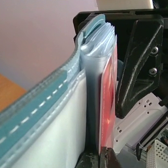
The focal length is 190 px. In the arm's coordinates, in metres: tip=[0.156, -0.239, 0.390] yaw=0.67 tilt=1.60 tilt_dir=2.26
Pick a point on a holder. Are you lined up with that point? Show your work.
Holder: pixel (26, 121)
Spot straight below the gripper: (99, 158)
Error right in the image ≈ -0.038 m
Error up in the image ≈ -0.029 m, ignoring height (the point only appears above the landing spot because of the viewpoint)
Image right, in the arm's axes = (cos(yaw), sin(yaw)) = (cos(0.67), sin(0.67)) = (0.784, 0.621)
Image up, in the arm's axes = (-sin(yaw), cos(yaw)) = (-0.621, 0.784)
Move = error right × image right + error up × image up = -0.038 × (0.784, 0.621) + (-0.029) × (-0.621, 0.784) = (-0.012, -0.046) m
New position = tip + move = (0.156, -0.239) + (-0.012, -0.046) = (0.144, -0.285) m
Length of the move = √((-0.012)² + (-0.046)²) = 0.048 m
Lined up (within 0.02 m)? 0.048 ≥ 0.02, so no
